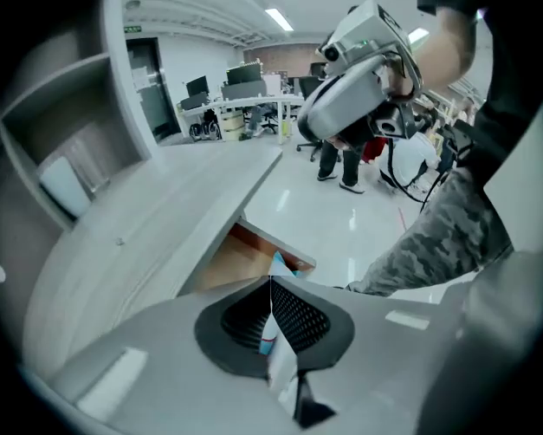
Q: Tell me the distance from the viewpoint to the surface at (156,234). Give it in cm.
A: 9.4 centimeters
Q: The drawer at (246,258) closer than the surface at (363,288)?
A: yes
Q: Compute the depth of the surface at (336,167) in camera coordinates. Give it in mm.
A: 1503 millimeters
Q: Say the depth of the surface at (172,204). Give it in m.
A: 0.118 meters
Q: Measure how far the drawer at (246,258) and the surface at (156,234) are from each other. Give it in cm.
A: 15.7 centimeters
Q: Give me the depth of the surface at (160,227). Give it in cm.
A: 9.8 centimeters
